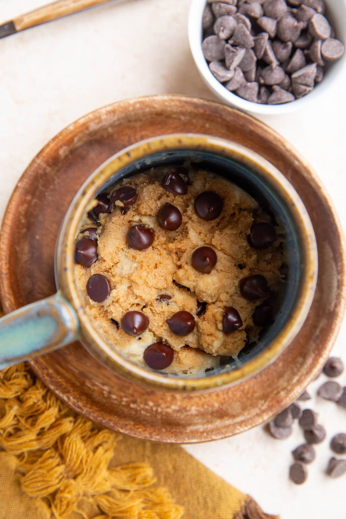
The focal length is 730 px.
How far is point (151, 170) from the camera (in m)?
0.282
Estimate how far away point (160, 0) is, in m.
0.347
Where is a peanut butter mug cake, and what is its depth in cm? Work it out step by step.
Pixel: (179, 268)
Edge pixels: (109, 192), (248, 343)
Apparent size = √((248 - 109)² + (343 - 192)²) = 205 px
Real size ≈ 7.7 cm
Depth = focal length × real size / apparent size = 730 × 7.7 / 205 = 27.4 cm
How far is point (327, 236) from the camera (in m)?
0.288
